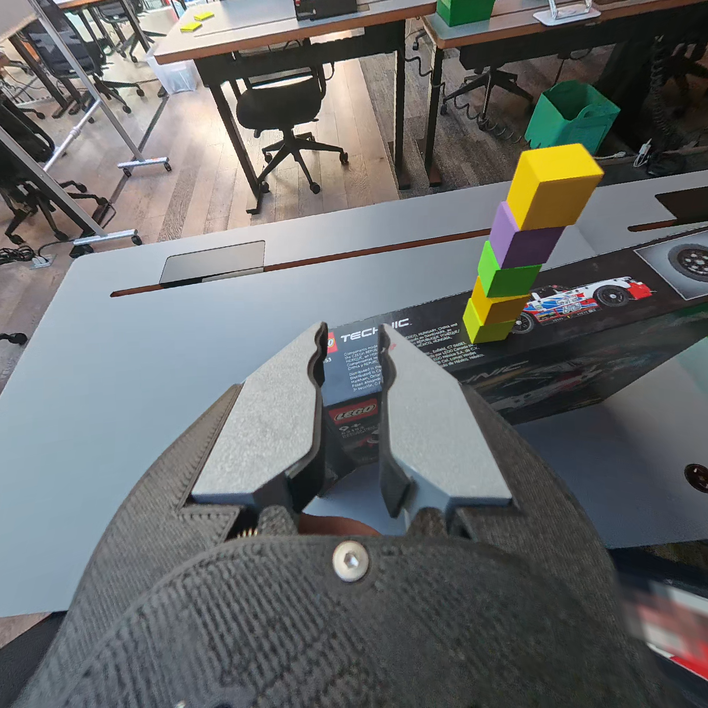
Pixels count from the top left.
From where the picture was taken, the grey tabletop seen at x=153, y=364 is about 23in away.
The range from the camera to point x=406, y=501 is 3in.
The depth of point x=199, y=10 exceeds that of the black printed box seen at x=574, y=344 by 52in.
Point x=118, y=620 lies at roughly 2in from the camera.
